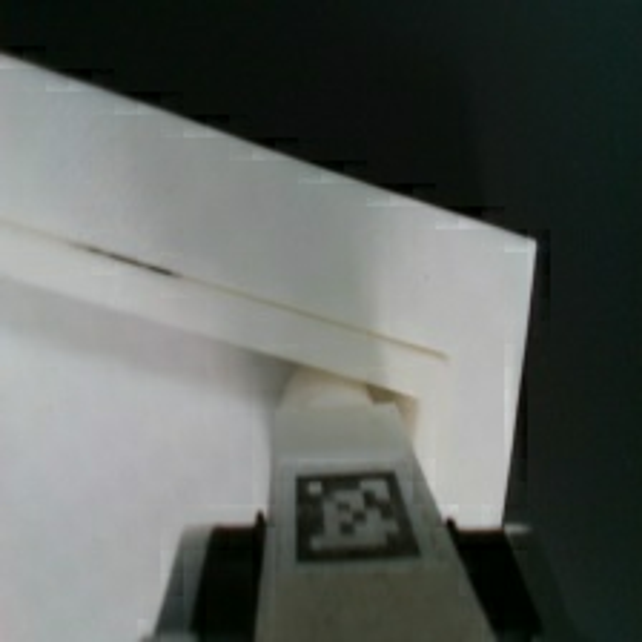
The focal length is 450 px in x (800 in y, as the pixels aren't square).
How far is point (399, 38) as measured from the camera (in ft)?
0.439

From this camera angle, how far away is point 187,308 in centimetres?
10.6

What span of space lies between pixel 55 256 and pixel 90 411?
3.9cm

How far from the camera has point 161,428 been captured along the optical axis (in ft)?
0.440

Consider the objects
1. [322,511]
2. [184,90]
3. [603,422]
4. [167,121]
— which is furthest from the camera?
[603,422]

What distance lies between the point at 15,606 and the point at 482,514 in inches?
5.38

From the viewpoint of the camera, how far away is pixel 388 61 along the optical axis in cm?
13.4

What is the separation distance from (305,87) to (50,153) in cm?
6.6

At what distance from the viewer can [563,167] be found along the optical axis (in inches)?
5.62

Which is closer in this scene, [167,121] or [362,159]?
[167,121]

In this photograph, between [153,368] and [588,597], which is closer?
[153,368]

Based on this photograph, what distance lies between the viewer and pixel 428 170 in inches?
5.45

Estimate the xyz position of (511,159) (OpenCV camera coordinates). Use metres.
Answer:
(0.058, -0.027, 0.141)

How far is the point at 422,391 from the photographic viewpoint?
114 mm

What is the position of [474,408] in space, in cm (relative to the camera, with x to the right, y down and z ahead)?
(3.8, 1.3, 11.6)

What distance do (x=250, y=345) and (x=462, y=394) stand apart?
0.054 m

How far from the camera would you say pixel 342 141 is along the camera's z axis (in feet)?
0.443

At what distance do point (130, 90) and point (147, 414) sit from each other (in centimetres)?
5.2

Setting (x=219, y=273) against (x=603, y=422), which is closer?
(x=219, y=273)

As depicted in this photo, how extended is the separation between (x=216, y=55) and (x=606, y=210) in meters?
0.124

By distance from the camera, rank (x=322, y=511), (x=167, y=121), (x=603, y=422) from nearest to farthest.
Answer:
(x=322, y=511) < (x=167, y=121) < (x=603, y=422)

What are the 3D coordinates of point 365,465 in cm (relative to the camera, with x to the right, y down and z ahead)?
(0.7, 1.5, 7.9)

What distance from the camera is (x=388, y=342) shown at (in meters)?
0.112
